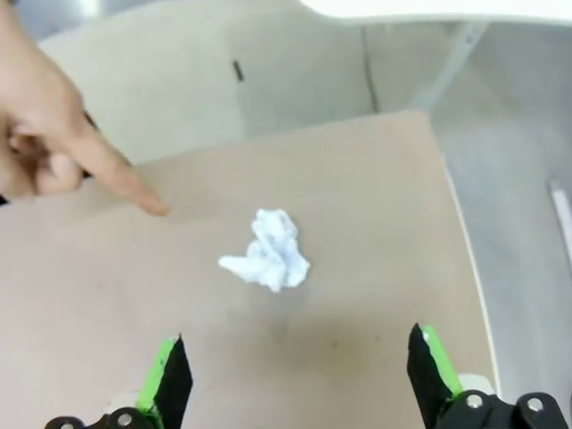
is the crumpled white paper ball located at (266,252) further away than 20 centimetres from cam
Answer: yes
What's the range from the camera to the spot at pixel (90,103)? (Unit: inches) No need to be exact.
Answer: 52 inches
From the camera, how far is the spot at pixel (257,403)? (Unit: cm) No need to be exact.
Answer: 28 centimetres
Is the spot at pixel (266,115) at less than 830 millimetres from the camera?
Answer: no
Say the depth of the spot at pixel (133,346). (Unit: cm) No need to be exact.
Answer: 29 centimetres
